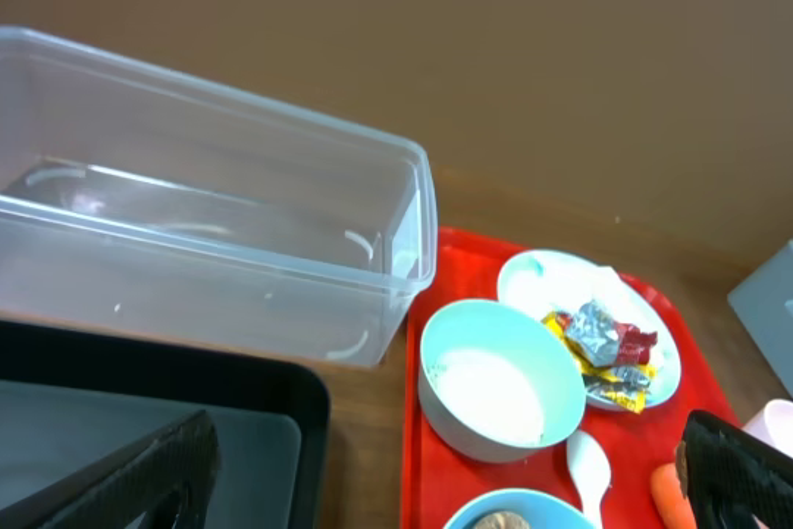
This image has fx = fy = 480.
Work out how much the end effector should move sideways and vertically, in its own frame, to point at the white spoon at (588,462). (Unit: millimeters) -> right: 95, down: 196
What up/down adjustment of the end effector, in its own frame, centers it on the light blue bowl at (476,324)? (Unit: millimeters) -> down: 128
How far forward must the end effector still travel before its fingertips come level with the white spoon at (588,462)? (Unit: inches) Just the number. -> 6.6
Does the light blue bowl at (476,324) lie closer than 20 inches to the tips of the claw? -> yes
